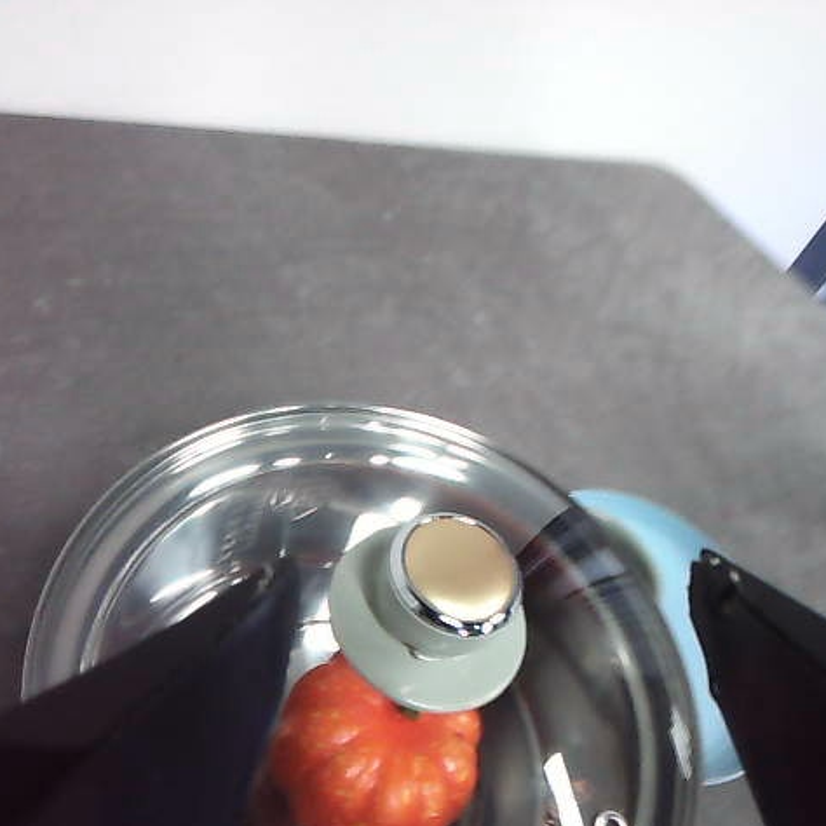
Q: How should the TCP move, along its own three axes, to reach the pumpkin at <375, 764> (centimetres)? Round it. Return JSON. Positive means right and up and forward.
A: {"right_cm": -4, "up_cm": -14, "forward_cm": 11}
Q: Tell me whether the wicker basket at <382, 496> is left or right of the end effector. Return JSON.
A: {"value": null}
